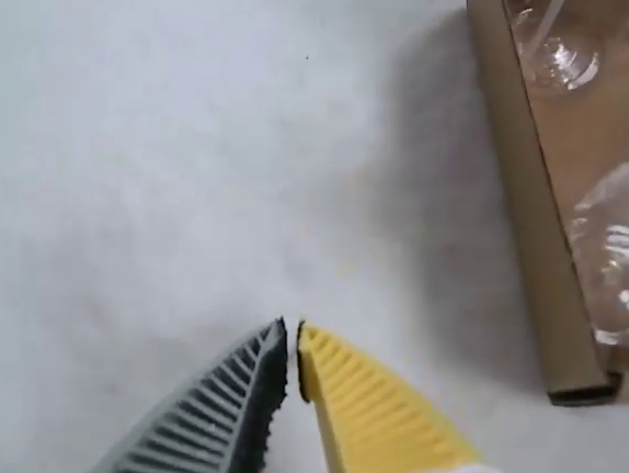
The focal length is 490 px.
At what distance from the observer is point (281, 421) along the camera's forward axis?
0.535 ft

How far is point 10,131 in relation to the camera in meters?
0.228

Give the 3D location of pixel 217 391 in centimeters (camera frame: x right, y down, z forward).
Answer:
(-2.0, 3.2, 10.2)

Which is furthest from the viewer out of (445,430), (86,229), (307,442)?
(86,229)

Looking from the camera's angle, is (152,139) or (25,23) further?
(25,23)

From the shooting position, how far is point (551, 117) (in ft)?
0.582

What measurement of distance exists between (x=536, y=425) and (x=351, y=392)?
0.268ft

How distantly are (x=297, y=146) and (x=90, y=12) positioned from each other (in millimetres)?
135

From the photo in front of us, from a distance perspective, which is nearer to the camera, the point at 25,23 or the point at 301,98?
the point at 301,98

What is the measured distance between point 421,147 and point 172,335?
0.378 ft

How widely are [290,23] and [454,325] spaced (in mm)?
146

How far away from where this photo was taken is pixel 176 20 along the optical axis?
0.752ft

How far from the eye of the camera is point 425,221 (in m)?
0.177

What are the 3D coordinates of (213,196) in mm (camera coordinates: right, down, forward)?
(-40, -15, 194)

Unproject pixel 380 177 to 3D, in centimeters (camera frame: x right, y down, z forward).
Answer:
(2.5, -2.2, 18.6)

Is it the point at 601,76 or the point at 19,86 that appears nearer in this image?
the point at 601,76

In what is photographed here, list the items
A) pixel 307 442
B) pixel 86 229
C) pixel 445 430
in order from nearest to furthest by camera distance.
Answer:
pixel 445 430 < pixel 307 442 < pixel 86 229

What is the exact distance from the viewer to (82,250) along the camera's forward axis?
7.70 inches

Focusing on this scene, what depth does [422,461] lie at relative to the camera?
8.5 centimetres

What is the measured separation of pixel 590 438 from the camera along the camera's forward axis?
14.8 cm

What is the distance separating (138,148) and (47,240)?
0.052 m

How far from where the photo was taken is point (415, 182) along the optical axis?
0.183 metres
